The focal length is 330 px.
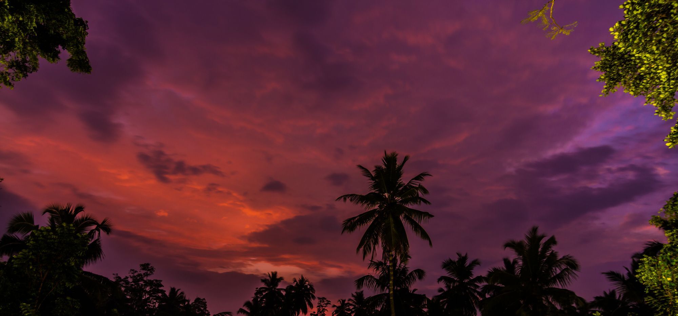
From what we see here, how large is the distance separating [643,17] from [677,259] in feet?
20.9

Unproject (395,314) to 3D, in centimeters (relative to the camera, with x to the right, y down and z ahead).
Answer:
(524, 1454, 3100)

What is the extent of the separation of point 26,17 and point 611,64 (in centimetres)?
1705

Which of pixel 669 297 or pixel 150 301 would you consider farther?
pixel 150 301

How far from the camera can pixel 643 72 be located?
877 cm

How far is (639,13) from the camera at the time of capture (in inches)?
318

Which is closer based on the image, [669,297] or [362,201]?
[669,297]

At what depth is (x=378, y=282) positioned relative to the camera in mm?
27516

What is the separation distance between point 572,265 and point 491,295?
31.5 ft

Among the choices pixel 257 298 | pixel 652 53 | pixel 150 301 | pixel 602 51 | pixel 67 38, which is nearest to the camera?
pixel 652 53

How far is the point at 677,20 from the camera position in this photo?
301 inches

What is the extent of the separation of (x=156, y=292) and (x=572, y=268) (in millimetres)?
52165

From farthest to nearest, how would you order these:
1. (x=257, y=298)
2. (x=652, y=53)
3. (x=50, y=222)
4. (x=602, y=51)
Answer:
(x=257, y=298), (x=50, y=222), (x=602, y=51), (x=652, y=53)

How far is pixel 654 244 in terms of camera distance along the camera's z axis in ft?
80.5

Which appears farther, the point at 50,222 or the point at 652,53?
the point at 50,222

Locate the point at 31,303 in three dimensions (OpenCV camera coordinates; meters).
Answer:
(-13.34, 6.32, 14.45)

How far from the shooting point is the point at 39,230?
565 inches

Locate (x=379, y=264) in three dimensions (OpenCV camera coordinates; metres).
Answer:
(3.56, 9.30, 29.11)

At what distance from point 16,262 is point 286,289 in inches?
1936

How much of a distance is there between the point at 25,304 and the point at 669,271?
828 inches

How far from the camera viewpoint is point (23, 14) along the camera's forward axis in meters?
9.84

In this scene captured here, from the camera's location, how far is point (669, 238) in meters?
9.17

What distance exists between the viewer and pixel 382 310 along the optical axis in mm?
29547
